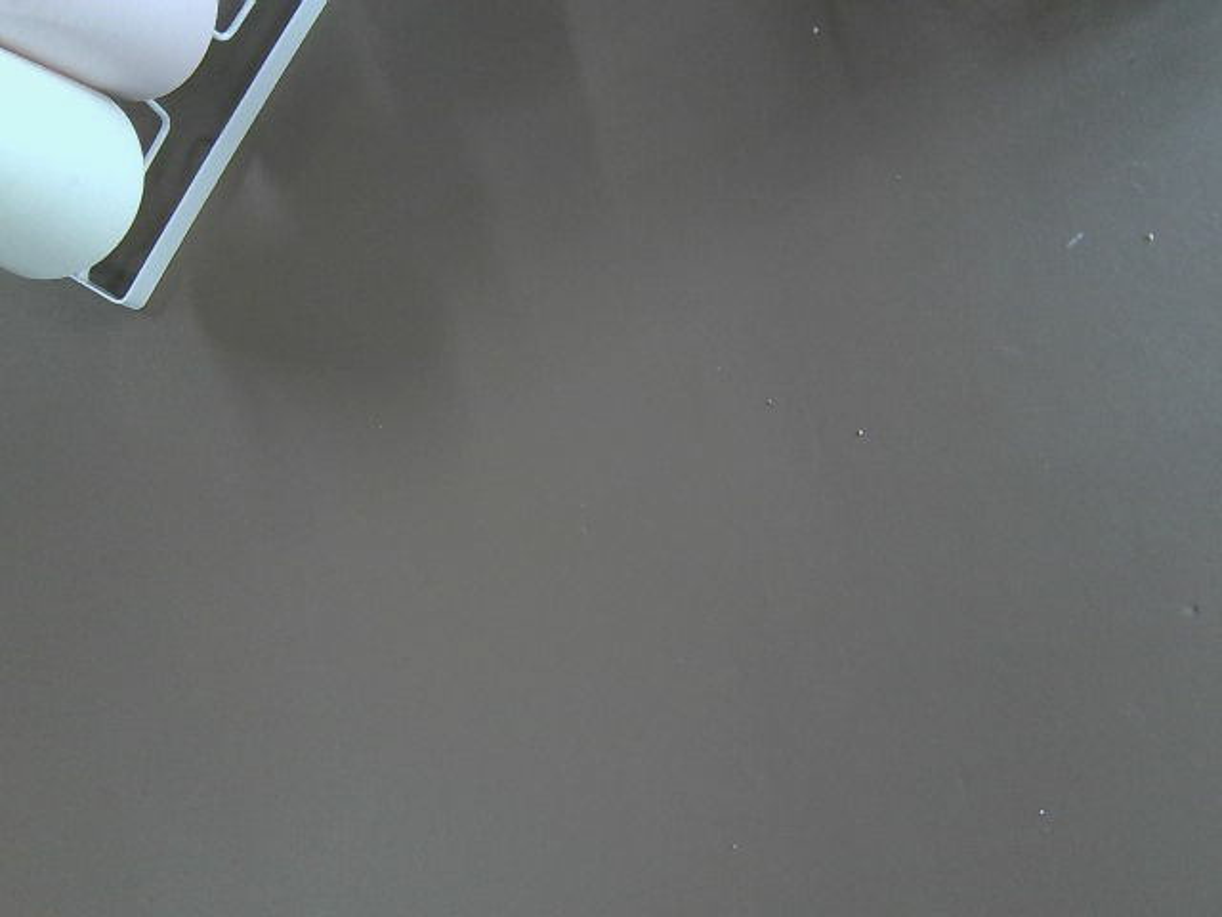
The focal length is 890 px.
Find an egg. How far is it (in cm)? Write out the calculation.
Pixel: (69, 144)
Edge pixels: (71, 81), (71, 274)
Apparent span = 274 - 81 = 193 px
Real span ≈ 6.5 cm
Distance = focal length · real span / apparent span = 890 · 6.5 / 193 = 30.0 cm
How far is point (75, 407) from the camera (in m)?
0.405
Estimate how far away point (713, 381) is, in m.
0.392
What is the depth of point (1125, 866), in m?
0.378
